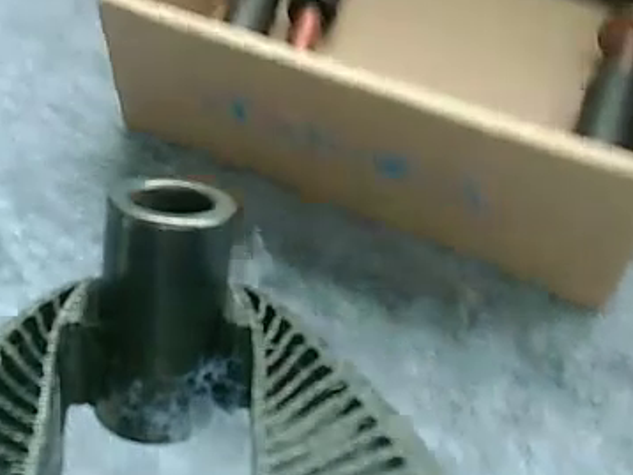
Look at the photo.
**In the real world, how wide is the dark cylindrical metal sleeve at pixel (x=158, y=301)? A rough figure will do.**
Side to side, the width of the dark cylindrical metal sleeve at pixel (x=158, y=301) is about 0.02 m.

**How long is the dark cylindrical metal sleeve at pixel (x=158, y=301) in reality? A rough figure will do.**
The longest visible dimension of the dark cylindrical metal sleeve at pixel (x=158, y=301) is 0.04 m.

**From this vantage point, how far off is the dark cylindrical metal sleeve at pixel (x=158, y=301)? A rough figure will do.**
The scene depth at the dark cylindrical metal sleeve at pixel (x=158, y=301) is 0.11 m.

